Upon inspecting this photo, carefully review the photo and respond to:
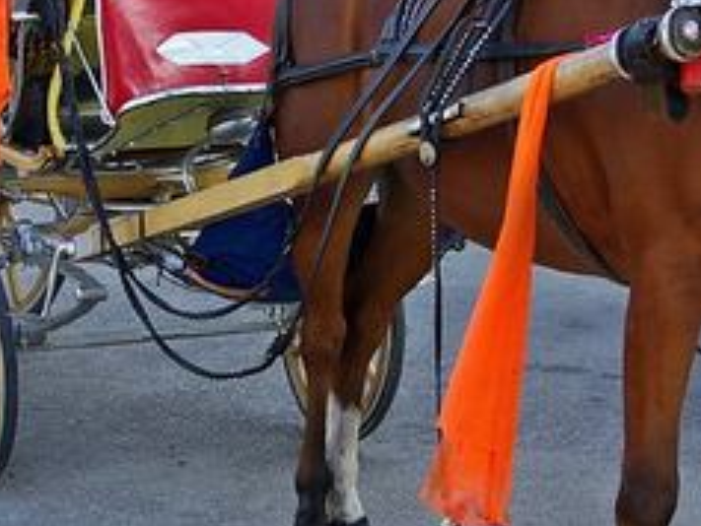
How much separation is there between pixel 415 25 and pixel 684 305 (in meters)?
1.30

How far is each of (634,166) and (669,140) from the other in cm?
11

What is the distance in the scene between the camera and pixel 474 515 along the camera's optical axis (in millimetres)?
4163

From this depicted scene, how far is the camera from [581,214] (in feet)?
14.4

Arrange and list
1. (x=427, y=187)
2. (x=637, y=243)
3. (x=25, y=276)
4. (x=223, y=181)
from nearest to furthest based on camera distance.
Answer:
1. (x=637, y=243)
2. (x=427, y=187)
3. (x=223, y=181)
4. (x=25, y=276)

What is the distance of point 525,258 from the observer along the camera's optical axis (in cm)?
416

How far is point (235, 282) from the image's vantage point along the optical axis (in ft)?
20.1

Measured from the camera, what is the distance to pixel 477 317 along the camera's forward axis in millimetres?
4155

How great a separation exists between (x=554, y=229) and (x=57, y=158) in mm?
2177

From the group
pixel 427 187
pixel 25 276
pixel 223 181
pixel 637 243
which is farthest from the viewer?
pixel 25 276

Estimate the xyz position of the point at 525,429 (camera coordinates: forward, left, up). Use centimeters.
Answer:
(709, -62, -60)

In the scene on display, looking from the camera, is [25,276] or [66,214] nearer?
[66,214]

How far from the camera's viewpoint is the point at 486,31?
4558 mm

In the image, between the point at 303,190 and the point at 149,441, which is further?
the point at 149,441

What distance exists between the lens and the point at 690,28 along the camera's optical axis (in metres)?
3.77

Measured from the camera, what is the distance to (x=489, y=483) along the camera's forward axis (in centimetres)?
415

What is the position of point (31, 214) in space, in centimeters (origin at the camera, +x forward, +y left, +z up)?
(1150, 186, 28)

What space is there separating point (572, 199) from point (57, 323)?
2512 mm

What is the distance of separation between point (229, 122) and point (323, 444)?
4.07 feet

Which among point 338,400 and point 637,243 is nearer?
point 637,243

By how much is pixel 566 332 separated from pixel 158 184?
2713mm

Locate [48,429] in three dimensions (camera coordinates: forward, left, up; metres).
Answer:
(6.92, 1.05, -0.58)

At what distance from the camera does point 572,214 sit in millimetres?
4412
